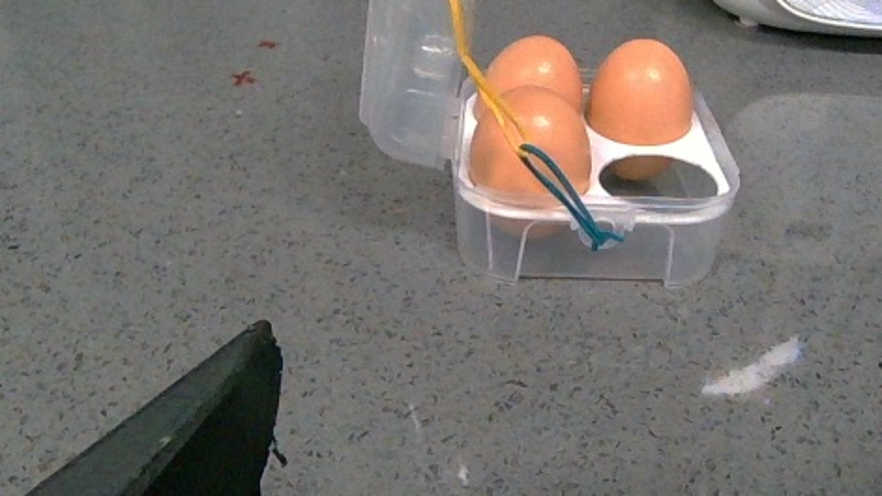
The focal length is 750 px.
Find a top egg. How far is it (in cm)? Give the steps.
Position in the image: (538, 60)
Endpoints: (494, 59), (580, 77)
Apparent span = √((580 - 494)² + (77 - 59)²) = 88 px
Actual span ≈ 3.5 cm
Depth = focal length × actual span / apparent span = 750 × 3.5 / 88 = 29.8 cm
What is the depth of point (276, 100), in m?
0.375
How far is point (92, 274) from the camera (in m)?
0.258
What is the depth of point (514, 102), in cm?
25.4
